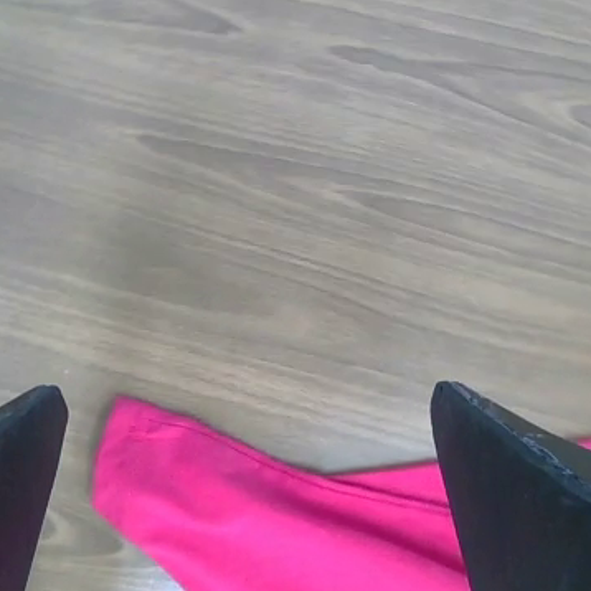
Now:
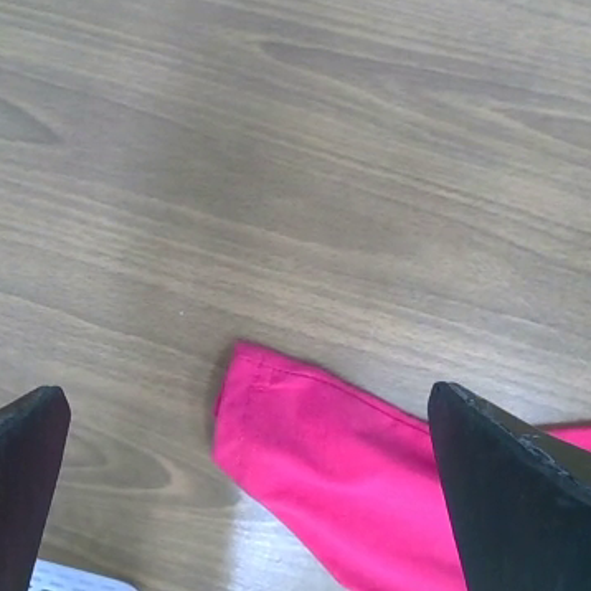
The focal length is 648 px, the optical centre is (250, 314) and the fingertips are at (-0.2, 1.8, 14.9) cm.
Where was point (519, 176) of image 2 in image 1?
[359, 246]
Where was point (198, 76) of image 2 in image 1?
[82, 164]
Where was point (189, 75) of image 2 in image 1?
[74, 162]
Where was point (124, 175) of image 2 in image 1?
[15, 249]
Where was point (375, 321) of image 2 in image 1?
[241, 374]
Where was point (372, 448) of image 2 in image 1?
[239, 490]
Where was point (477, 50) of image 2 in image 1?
[319, 143]
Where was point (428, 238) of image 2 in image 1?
[284, 300]
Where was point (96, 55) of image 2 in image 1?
out of view
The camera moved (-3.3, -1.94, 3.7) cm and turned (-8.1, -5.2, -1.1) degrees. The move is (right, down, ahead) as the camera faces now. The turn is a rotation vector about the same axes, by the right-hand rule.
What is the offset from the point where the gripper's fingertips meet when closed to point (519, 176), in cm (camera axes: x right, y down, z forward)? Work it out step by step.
Match in image 1: (359, 246)
Lens distortion: small
With the camera's turn undone = (359, 246) rotated by (8.1, 5.2, 1.1) degrees = (427, 152)
Shift in x = 427 - 519 = -92 px
Pixels from centre = 427 - 250 = 177 px
Depth = (focal length * move right - pixels from centre * move ahead) / shift = (648 * (-3.3) - 177 * 3.7) / (-92) = (-2138.4 - 654.9) / (-92) = -2793.3 / (-92) = 30.4 cm
Right of the camera = (x - centre x) * depth / focal length = (519 - 250) * 30.4 / 648 = 12.6 cm
Down from the camera = (y - centre y) * depth / focal length = (176 - 314) * 30.4 / 648 = -6.5 cm
Offset = (right, down, depth) - fingertips = (12.6, -6.5, 30.4) - (-0.2, 1.8, 14.9) = (12.8, -8.3, 15.5) cm
Would closing now pinch that exact spot? no
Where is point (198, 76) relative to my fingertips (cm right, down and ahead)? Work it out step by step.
Match in image 1: (82, 164)
Lens distortion: small
With the camera's turn undone = (82, 164) rotated by (8.1, 5.2, 1.1) degrees = (141, 65)
Shift in x = 141 - 198 = -57 px
Pixels from centre = 141 - 250 = -109 px
Depth = (focal length * move right - pixels from centre * move ahead) / shift = (648 * (-3.3) - (-109) * 3.7) / (-57) = (-2138.4 - (-403.3)) / (-57) = -1735.1 / (-57) = 30.4 cm
Right of the camera = (x - centre x) * depth / focal length = (198 - 250) * 30.4 / 648 = -2.4 cm
Down from the camera = (y - centre y) * depth / focal length = (76 - 314) * 30.4 / 648 = -11.2 cm
Offset = (right, down, depth) - fingertips = (-2.4, -11.2, 30.4) - (-0.2, 1.8, 14.9) = (-2.2, -13.0, 15.5) cm
Would closing now pinch that exact spot? no
